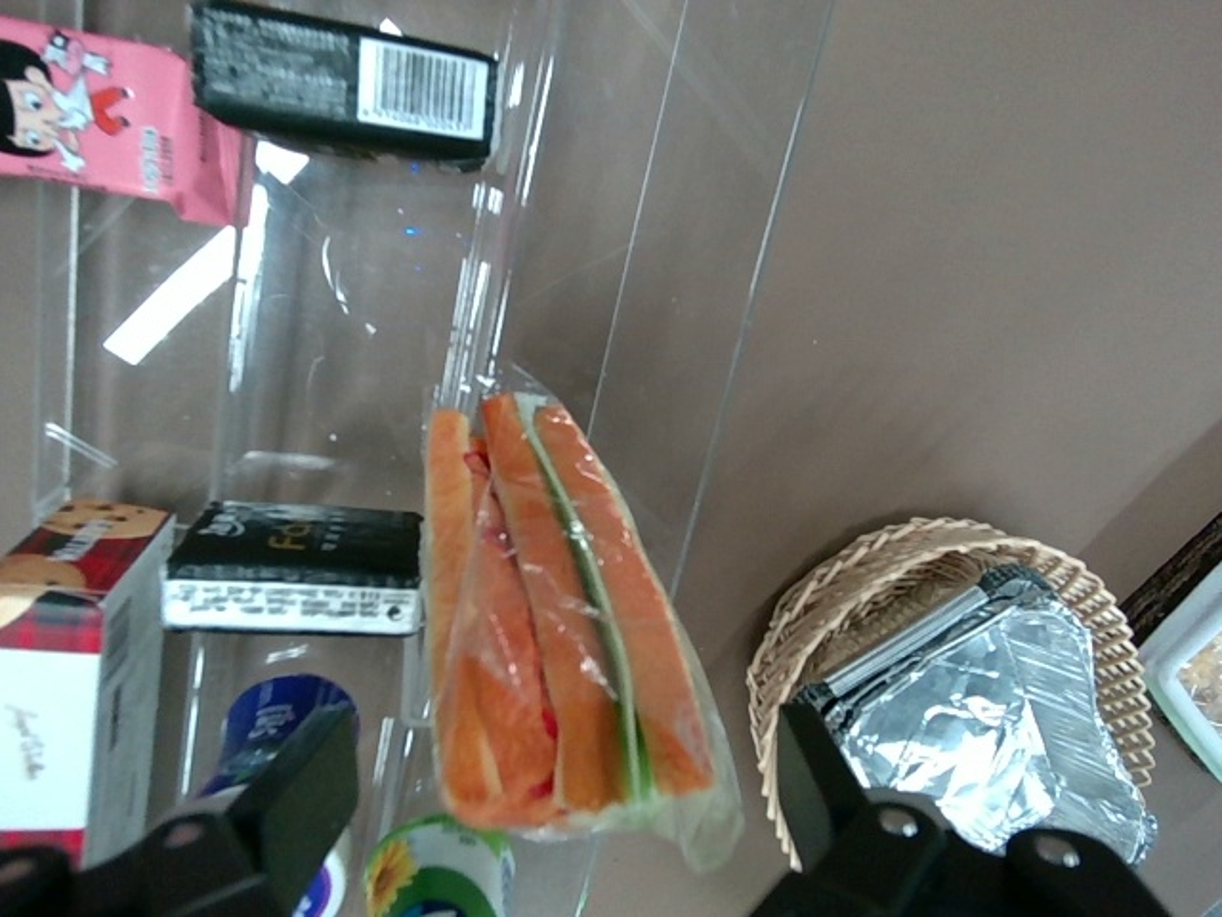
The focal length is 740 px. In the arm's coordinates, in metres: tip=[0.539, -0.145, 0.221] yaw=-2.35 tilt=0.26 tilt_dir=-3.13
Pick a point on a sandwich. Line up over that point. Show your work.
Sandwich: at (558, 631)
Where the gripper would land: (573, 712)
Gap right in the picture ~ -0.003 m
Gap up in the picture ~ 0.017 m
Picture right, in the arm's axes = (cos(yaw), sin(yaw)) = (cos(-2.35), sin(-2.35)) = (-0.703, -0.711)
Picture up, in the arm's axes = (-sin(yaw), cos(yaw)) = (0.711, -0.703)
Move = gap right * picture right + gap up * picture up = -0.003 * (-0.703, -0.711) + 0.017 * (0.711, -0.703) = (0.014, -0.010) m
New position = tip + move = (0.539, -0.145) + (0.014, -0.010) = (0.553, -0.155) m
Distance to move = sqrt(0.014**2 + (-0.010)**2) = 0.017 m
Lined up before moving (within 0.02 m)? 0.017 < 0.02, so yes
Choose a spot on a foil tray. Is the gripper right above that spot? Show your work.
Foil tray: at (984, 696)
Where the gripper would land: (573, 712)
Gap right in the picture ~ 0.254 m
Gap up in the picture ~ -0.164 m (as if seen from straight overhead; perspective puts the point's pixel above the landing spot)
Picture right, in the arm's axes = (cos(yaw), sin(yaw)) = (cos(-2.35), sin(-2.35)) = (-0.703, -0.711)
Picture up, in the arm's axes = (-sin(yaw), cos(yaw)) = (0.711, -0.703)
Move = gap right * picture right + gap up * picture up = 0.254 * (-0.703, -0.711) + (-0.164) * (0.711, -0.703) = (-0.295, -0.065) m
New position = tip + move = (0.539, -0.145) + (-0.295, -0.065) = (0.244, -0.210) m
Distance to move = sqrt((-0.295)**2 + (-0.065)**2) = 0.302 m
Lined up (within 0.02 m)? 0.302 >= 0.02, so no
